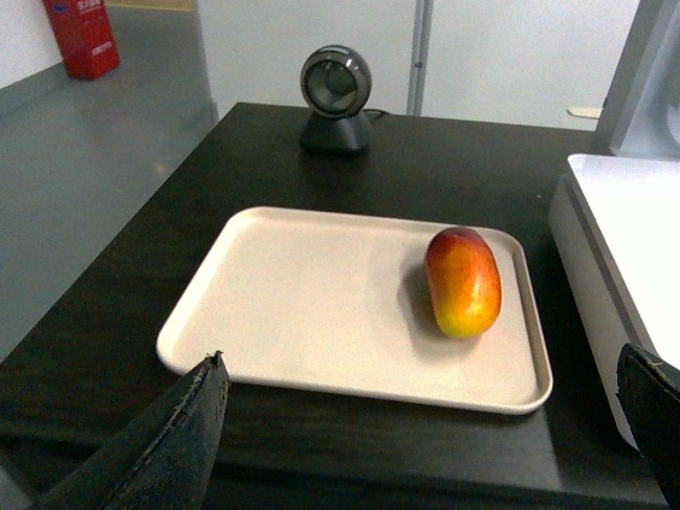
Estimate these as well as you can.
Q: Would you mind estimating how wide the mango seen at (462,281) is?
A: 2.3 inches
